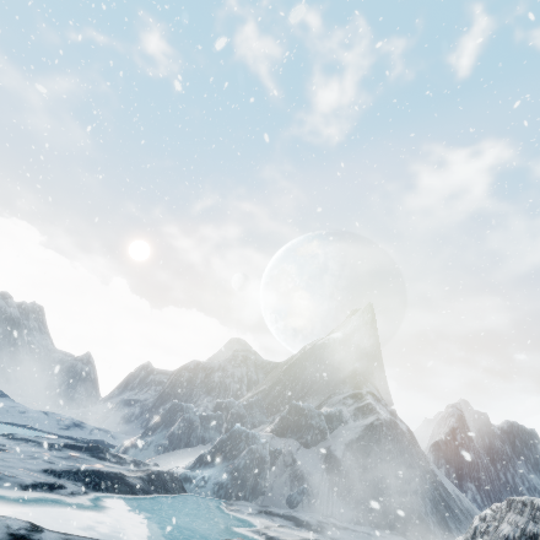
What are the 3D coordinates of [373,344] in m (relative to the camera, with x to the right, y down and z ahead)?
(18.17, 14.02, 67.68)

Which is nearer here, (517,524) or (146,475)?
(517,524)

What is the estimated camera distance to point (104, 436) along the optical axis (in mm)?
61494

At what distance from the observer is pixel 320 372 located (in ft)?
199

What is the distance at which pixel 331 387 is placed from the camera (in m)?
56.3

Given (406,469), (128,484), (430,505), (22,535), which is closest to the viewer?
(22,535)

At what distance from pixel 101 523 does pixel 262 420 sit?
3936 cm

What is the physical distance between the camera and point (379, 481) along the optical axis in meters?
34.5

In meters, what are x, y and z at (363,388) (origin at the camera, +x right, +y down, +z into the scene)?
(13.00, 17.16, 52.86)

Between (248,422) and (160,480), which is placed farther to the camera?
(248,422)

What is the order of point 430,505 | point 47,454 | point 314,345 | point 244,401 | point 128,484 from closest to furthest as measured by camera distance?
1. point 128,484
2. point 47,454
3. point 430,505
4. point 244,401
5. point 314,345

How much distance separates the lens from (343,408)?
47.5m

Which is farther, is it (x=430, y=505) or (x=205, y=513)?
(x=430, y=505)

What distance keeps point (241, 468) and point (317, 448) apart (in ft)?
32.4

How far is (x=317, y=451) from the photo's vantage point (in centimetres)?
3818

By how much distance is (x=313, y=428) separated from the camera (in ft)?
132

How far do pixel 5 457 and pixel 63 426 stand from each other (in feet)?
136

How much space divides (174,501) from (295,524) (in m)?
8.11

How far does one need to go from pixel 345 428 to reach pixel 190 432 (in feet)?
59.5

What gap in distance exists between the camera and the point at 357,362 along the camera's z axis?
5882 cm

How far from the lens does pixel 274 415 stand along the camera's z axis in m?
54.0

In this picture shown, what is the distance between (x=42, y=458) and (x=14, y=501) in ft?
38.6

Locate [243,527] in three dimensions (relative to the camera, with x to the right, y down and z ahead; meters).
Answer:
(-1.50, 14.98, 21.06)
